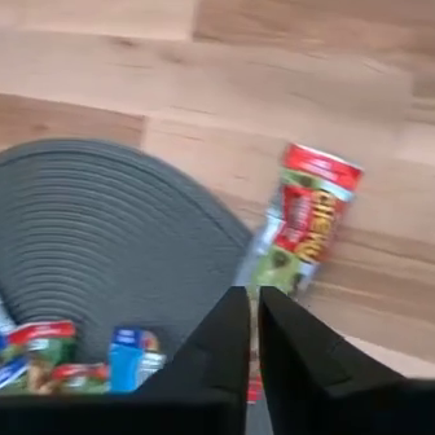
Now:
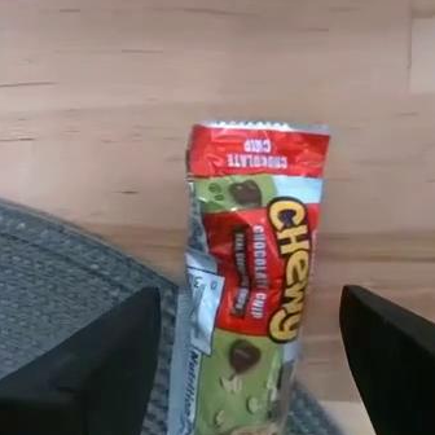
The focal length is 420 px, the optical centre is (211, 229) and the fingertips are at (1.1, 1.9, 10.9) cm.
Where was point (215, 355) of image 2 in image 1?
[267, 256]
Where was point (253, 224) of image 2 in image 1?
[304, 195]
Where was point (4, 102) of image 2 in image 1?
[191, 118]
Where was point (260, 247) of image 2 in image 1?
[305, 208]
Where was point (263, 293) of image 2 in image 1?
[299, 231]
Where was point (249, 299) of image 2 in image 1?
[291, 233]
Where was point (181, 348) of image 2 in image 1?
[251, 253]
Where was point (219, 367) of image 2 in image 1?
[267, 262]
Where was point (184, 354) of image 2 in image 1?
[252, 255]
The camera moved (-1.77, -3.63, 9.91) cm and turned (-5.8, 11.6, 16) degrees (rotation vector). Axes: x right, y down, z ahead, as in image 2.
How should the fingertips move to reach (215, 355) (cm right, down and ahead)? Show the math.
Same point in image 1: (267, 256)
Lens distortion: small
With the camera's turn undone = (267, 256) rotated by (5.8, -11.6, -16) degrees = (182, 209)
Parallax in y = 209 - 355 = -146 px
Pixels from centre = 209 - 229 = -20 px
Depth = (focal length · move down - pixels from centre · move ahead) / parallax = (420 · (-3.63) - (-20) · 9.91) / (-146) = (-1524.6 - (-198.2)) / (-146) = -1326.4 / (-146) = 9.1 cm
Right of the camera = (x - centre x) · depth / focal length = (215 - 211) · 9.1 / 420 = 0.1 cm
Down from the camera = (y - centre y) · depth / focal length = (355 - 229) · 9.1 / 420 = 2.7 cm
Offset = (right, down, depth) - fingertips = (0.1, 2.7, 9.1) - (1.1, 1.9, 10.9) = (-1.0, 0.8, -1.8) cm
If I closed now, would that point be between the fingertips? yes
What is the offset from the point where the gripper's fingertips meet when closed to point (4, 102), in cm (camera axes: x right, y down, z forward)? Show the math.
Same point in image 1: (191, 118)
Lens distortion: small
With the camera's turn undone = (191, 118) rotated by (5.8, -11.6, -16) degrees = (64, 89)
Parallax in x = 64 - 4 = 60 px
Pixels from centre = 64 - 211 = -147 px
Depth = (focal length · move right - pixels from centre · move ahead) / parallax = (420 · (-1.77) - (-147) · 9.91) / 60 = (-743.4 - (-1456.77)) / 60 = 713.37 / 60 = 11.9 cm
Right of the camera = (x - centre x) · depth / focal length = (4 - 211) · 11.9 / 420 = -5.9 cm
Down from the camera = (y - centre y) · depth / focal length = (102 - 229) · 11.9 / 420 = -3.6 cm
Offset = (right, down, depth) - fingertips = (-5.9, -3.6, 11.9) - (1.1, 1.9, 10.9) = (-7.0, -5.5, 1.0) cm
If I closed now, would that point be between the fingertips? no
